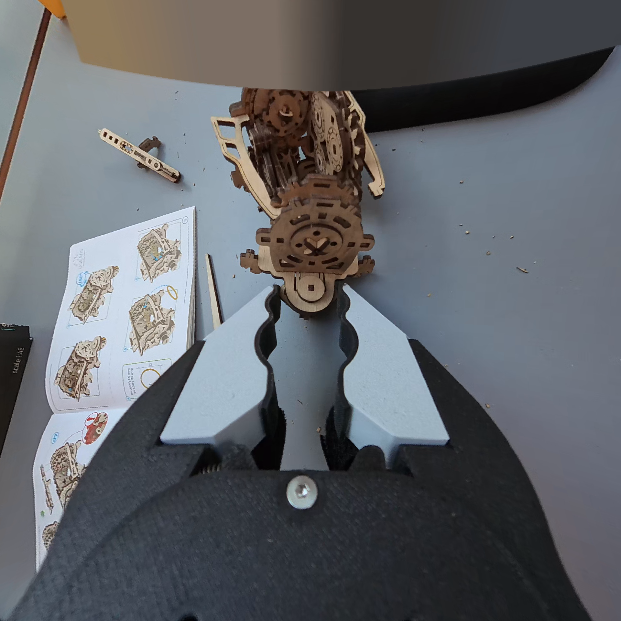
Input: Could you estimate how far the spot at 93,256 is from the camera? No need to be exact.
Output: 24 centimetres from the camera.
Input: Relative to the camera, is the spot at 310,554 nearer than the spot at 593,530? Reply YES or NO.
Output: YES.
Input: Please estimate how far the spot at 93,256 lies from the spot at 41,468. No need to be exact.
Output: The distance is about 17 centimetres.
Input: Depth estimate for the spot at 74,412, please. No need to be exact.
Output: Approximately 21 centimetres.
